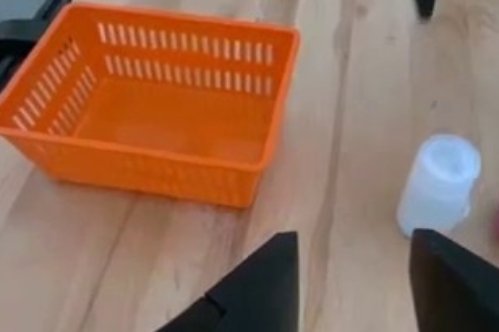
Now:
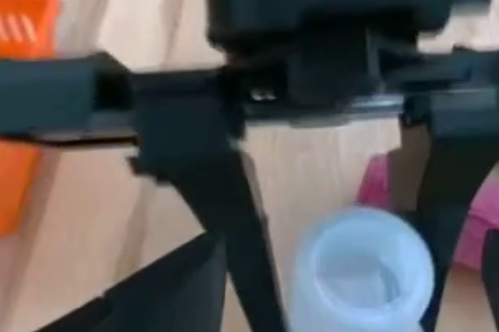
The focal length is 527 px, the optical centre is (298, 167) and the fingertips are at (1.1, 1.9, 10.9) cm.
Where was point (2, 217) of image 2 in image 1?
[248, 197]
